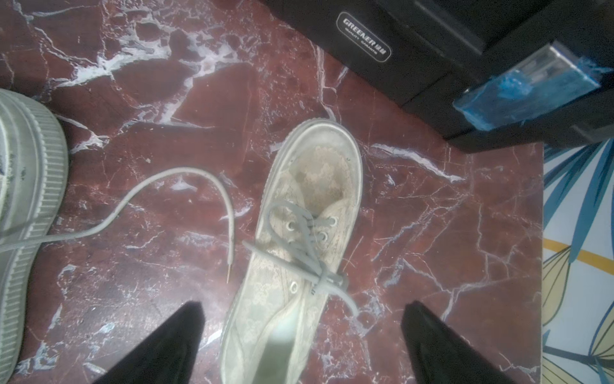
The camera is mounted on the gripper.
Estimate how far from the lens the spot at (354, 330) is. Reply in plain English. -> It's about 24.1 centimetres away.
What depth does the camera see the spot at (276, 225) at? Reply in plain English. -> It's about 18.6 centimetres away.
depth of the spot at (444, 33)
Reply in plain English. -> That's 15.8 centimetres.
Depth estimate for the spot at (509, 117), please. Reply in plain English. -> It's 18.1 centimetres away.
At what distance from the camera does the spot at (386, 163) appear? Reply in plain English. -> It's 26.3 centimetres away.
